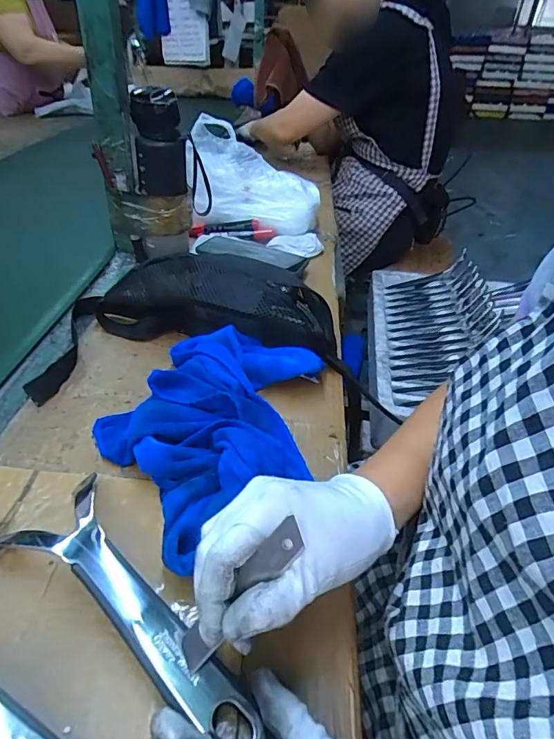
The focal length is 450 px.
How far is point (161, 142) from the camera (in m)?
0.591
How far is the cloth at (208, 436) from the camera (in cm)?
41.7
